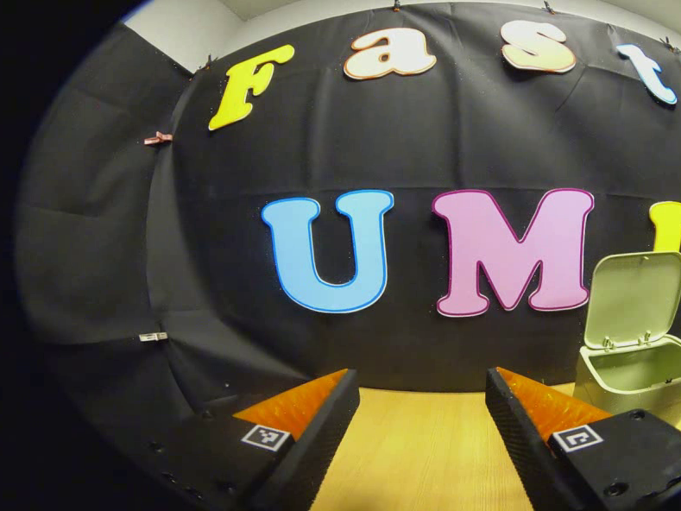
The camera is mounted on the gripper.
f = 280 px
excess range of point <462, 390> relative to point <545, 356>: 10.6 centimetres
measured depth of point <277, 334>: 74.2 centimetres
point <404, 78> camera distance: 51.7 centimetres
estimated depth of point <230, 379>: 80.2 centimetres
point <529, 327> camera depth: 50.6 centimetres
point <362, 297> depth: 62.2 centimetres
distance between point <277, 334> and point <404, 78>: 81.2 centimetres
